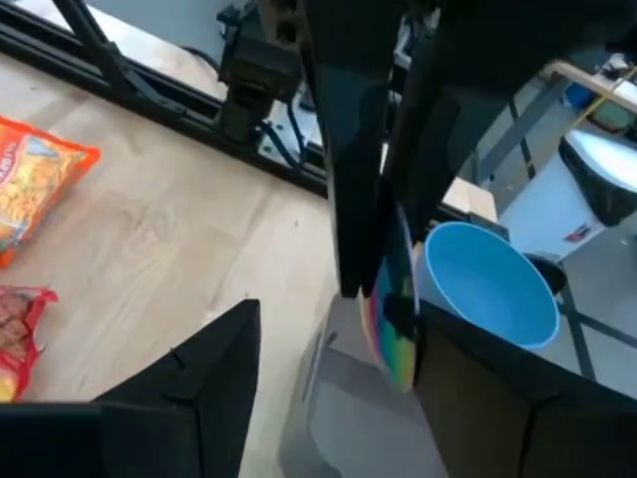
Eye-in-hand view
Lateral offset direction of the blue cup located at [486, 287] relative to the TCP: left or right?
Right.

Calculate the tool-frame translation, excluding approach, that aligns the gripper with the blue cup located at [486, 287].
Right by 8.0 inches, down by 6.1 inches.

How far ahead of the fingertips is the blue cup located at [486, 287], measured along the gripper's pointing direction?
Approx. 12.7 inches.

